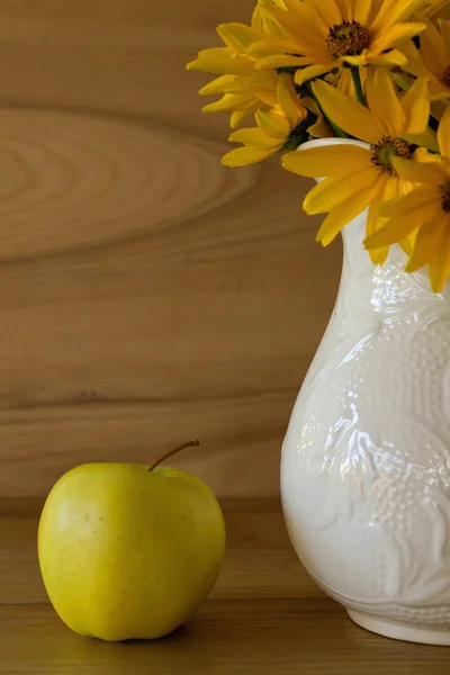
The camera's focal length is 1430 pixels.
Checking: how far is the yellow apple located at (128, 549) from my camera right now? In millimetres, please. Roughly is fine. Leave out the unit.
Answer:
600
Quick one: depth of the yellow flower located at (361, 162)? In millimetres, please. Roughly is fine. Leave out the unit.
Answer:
563
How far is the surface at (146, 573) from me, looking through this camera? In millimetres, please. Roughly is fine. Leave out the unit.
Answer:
602
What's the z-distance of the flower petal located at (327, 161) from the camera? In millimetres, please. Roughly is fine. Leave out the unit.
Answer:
564
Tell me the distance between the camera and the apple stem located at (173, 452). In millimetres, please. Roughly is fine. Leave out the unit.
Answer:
652
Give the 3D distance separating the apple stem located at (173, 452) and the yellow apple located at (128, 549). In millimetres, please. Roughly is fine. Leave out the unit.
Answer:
66
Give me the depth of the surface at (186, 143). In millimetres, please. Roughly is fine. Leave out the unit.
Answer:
855
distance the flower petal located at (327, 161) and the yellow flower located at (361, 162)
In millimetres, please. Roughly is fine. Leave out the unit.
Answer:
13
